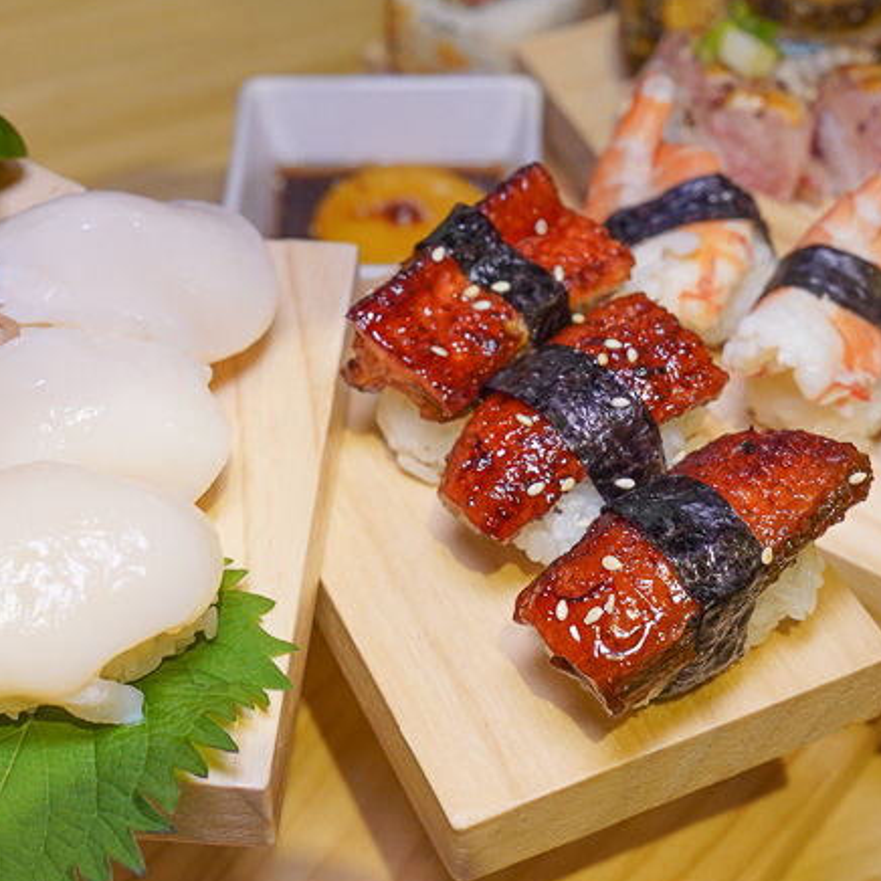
Of the white scallop at [45, 593] and the surface at [778, 833], which has the smaller depth? Reply in plain English.
Answer:
Should be the white scallop at [45, 593].
camera to the cooked shrimp at [683, 233] distance pls
Report lengths in centimeters. Reply in plain English.
Answer:
40.8 cm or so.
Work out whether the grilled eel sushi at [696, 564] or the surface at [132, 100] is the more distant one. Reply in plain English.
Answer:
It's the surface at [132, 100].
Tell me the distance from the viewpoint to the surface at [578, 762]. Report lengths in centimeters. Reply in plain English.
Answer:
Roughly 33.9 cm.
More than 100 cm between the camera and the surface at [597, 69]? Return a boolean.
Answer:
false
How distant is the white scallop at [45, 593] from the cooked shrimp at [683, 233], in centimeters? Reply in plain English.
Answer:
Approximately 16.6 cm.
What's the distance between the surface at [778, 833] and the grilled eel sushi at [696, 564], in centimeters? Reply in plain English.
Answer:
Best guess: 10.3 cm.
